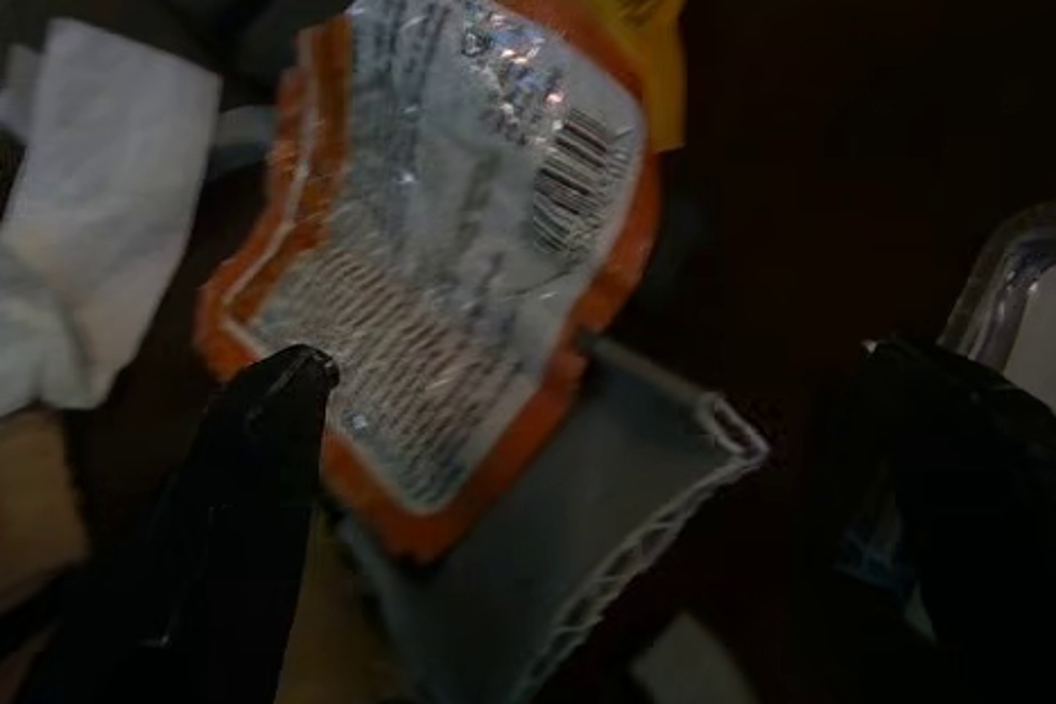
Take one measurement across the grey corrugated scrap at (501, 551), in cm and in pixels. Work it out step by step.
Real size ~ 5.2 cm
Opposite edges: (400, 653), (675, 378)
Apparent size = sqrt((675 - 400)**2 + (653 - 378)**2) = 389 px
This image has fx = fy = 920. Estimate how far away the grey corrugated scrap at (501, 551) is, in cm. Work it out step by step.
Distance from the camera = focal length * real size / apparent size = 920 * 5.2 / 389 = 12.3 cm
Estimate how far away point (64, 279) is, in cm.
18.9
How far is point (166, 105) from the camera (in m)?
0.199
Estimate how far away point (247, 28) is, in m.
0.205
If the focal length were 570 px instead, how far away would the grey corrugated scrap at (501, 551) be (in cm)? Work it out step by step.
Distance from the camera = focal length * real size / apparent size = 570 * 5.2 / 389 = 7.6 cm
